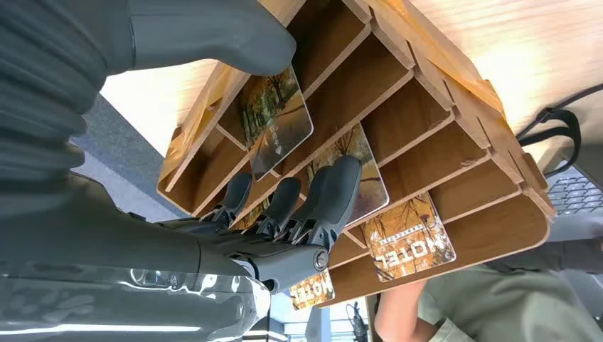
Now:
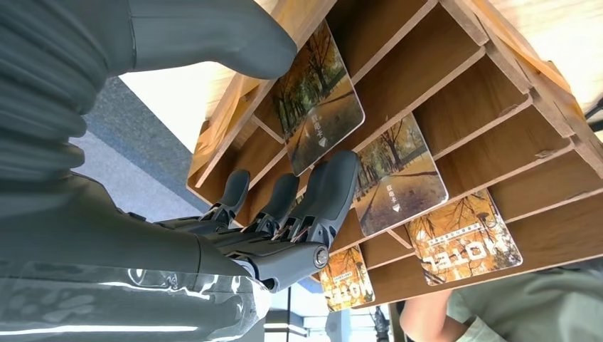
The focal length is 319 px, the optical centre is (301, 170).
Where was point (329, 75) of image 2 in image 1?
[285, 90]
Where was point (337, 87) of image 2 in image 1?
[291, 101]
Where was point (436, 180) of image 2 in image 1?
[379, 185]
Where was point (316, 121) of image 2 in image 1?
[274, 131]
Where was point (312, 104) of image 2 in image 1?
[270, 115]
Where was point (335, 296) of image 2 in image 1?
[300, 295]
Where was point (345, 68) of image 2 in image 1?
[298, 84]
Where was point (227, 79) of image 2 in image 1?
[197, 89]
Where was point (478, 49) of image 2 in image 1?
[407, 72]
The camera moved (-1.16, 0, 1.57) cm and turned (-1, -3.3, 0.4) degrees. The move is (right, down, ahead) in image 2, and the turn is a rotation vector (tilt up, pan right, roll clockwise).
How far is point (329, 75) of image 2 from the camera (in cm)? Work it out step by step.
Same point in image 1: (285, 90)
Lens distortion: small
Without the rotation = (285, 90) rotated by (1, 3.3, -0.4) degrees = (303, 84)
Disparity in x = 303 - 329 = -26 px
Pixels from centre = 303 - 301 = 2 px
Depth = (focal length * move right - pixels from centre * move ahead) / disparity = (319 * (-1.16) - 2 * 1.57) / (-26) = (-370.04 - 3.14) / (-26) = -373.18 / (-26) = 14.4 cm
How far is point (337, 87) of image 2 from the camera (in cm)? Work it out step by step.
Same point in image 1: (291, 101)
Lens distortion: small
Without the rotation = (291, 101) rotated by (1, 3.3, -0.4) degrees = (309, 95)
Disparity in x = 309 - 337 = -28 px
Pixels from centre = 309 - 301 = 8 px
Depth = (focal length * move right - pixels from centre * move ahead) / disparity = (319 * (-1.16) - 8 * 1.57) / (-28) = (-370.04 - 12.56) / (-28) = -382.6 / (-28) = 13.7 cm
